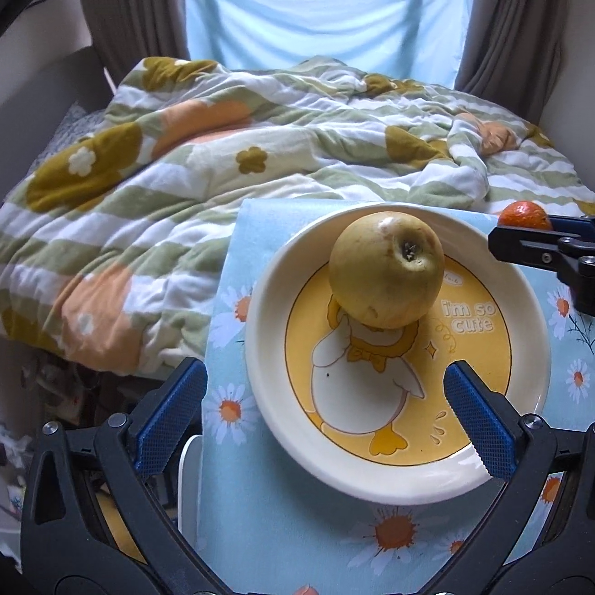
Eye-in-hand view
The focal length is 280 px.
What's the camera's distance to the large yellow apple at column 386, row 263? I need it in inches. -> 5.6
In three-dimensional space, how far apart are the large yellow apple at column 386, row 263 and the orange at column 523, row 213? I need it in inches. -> 3.3
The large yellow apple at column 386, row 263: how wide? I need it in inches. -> 2.6
